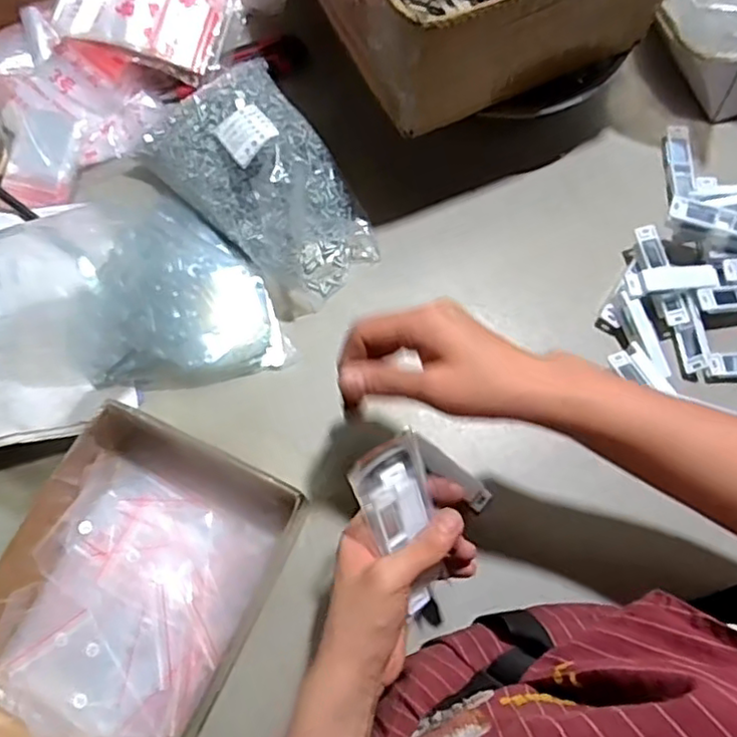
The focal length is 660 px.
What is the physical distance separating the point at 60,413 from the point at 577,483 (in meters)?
0.440

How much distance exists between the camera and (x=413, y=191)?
25.55 inches

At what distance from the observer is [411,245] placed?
624 millimetres

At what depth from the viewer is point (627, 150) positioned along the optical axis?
657 mm

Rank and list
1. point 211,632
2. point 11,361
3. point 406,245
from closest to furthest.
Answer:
point 211,632 → point 11,361 → point 406,245

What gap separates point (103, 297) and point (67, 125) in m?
0.191

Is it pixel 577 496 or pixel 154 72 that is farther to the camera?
pixel 154 72

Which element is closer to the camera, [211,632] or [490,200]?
[211,632]

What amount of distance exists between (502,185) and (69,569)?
0.522 meters

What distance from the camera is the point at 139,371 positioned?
0.564 metres

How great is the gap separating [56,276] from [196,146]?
0.548 ft

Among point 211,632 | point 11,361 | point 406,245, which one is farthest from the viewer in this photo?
point 406,245

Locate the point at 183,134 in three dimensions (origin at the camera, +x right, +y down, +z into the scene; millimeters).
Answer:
(-164, -207, 587)

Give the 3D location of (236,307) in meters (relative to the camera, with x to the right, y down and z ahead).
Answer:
(-0.114, -0.052, 0.565)

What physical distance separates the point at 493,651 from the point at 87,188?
0.538m

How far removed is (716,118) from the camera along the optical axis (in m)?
0.658

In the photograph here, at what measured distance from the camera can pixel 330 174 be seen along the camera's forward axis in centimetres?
61.3

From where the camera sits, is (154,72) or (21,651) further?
(154,72)

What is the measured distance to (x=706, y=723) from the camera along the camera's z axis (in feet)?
0.740

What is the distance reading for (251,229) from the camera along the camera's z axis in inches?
23.42

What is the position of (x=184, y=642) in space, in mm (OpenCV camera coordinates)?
(-138, 204, 482)

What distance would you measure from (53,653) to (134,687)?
74mm

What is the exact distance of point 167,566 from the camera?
509 mm
